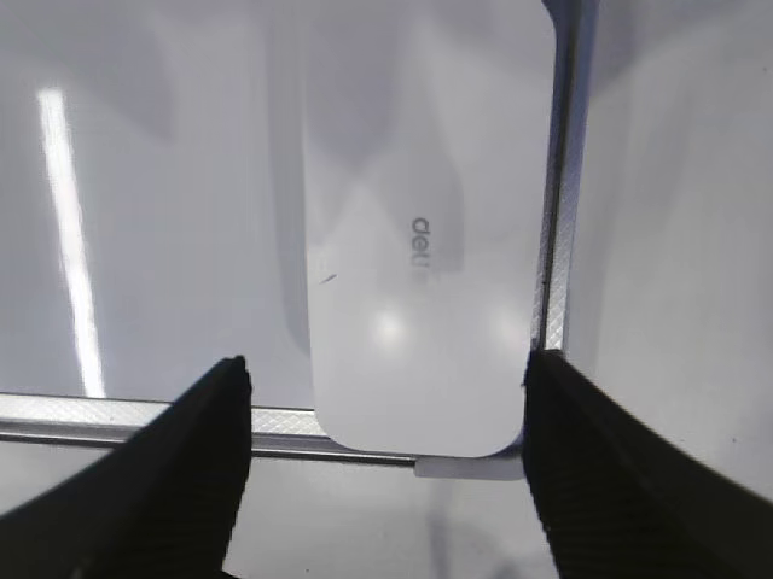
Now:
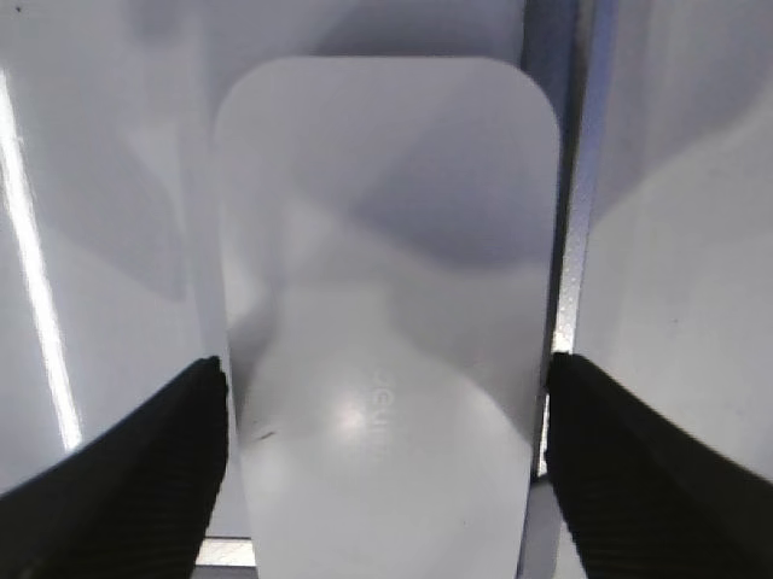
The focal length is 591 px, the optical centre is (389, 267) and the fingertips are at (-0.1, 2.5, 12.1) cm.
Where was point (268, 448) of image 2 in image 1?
[329, 289]
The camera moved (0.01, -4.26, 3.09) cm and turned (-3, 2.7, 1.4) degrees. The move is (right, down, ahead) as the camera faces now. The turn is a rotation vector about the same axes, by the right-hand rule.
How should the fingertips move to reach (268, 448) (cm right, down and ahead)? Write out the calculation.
In image 1: (329, 289)
Lens distortion: small
Corrected for the turn = (329, 289) rotated by (3, -2.7, -1.4) degrees = (301, 260)
Parallax in y = 260 − 448 = -188 px
Pixels from centre = 260 − 267 = -7 px
Depth = (focal length × move down − pixels from centre × move ahead) / parallax = (591 × (-4.26) − (-7) × 3.09) / (-188) = (-2517.66 − (-21.63)) / (-188) = -2496.03 / (-188) = 13.3 cm
Right of the camera = (x − centre x) × depth / focal length = (268 − 389) × 13.3 / 591 = -2.7 cm
Down from the camera = (y − centre y) × depth / focal length = (448 − 267) × 13.3 / 591 = 4.1 cm
From the fingertips = (right, down, depth) − fingertips = (-2.7, 4.1, 13.3) − (-0.1, 2.5, 12.1) = (-2.6, 1.6, 1.2) cm
Would closing now pinch that exact spot? no
